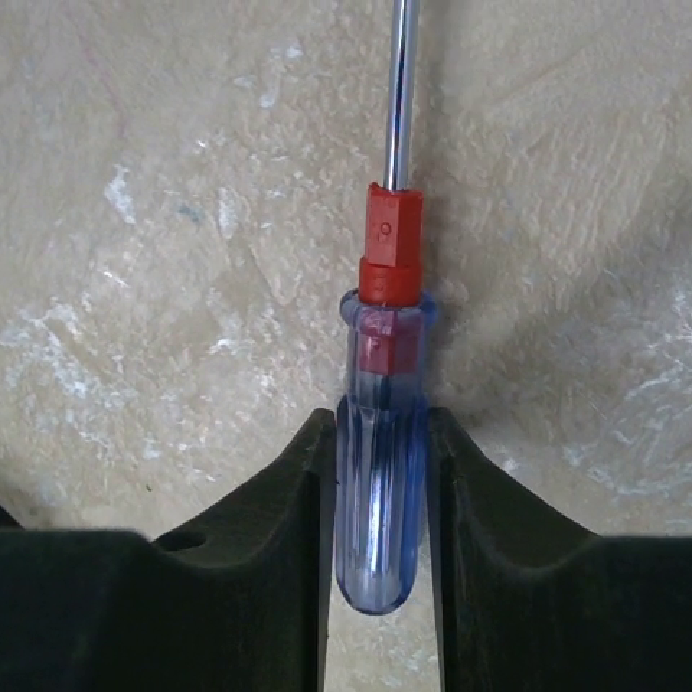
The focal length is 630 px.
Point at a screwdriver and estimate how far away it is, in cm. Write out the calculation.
Position in the image: (388, 310)
Endpoints: (340, 305), (435, 308)
Span in the image = √((435 - 340)² + (308 - 305)²) = 95 px
Physical span ≈ 2.0 cm
Distance = focal length · physical span / span in the image = 630 · 2.0 / 95 = 13.3 cm
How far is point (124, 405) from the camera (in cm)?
17.0
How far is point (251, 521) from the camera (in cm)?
8.1
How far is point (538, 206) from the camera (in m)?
0.129
